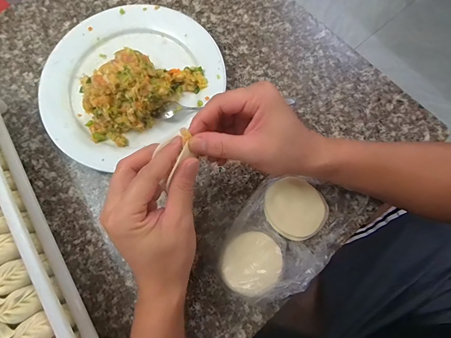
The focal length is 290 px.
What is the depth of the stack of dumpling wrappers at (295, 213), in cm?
35.6
